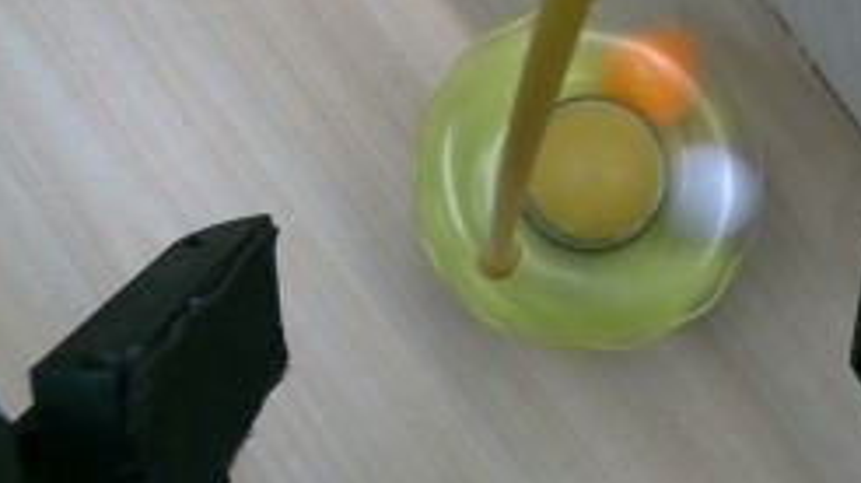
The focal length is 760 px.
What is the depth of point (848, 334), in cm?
23.3
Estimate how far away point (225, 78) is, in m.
0.235
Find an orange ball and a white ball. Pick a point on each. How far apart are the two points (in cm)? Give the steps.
Orange ball: at (649, 68), depth ≈ 18.3 cm
White ball: at (712, 208), depth ≈ 18.1 cm
Gap across the image ≈ 3.7 cm
Depth gap = 18.3 − 18.1 = 0.2 cm
Straight-line distance = √(gap across the image² + depth gap²) = √(3.7² + 0.2²) = 3.7 cm
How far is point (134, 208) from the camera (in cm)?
23.1
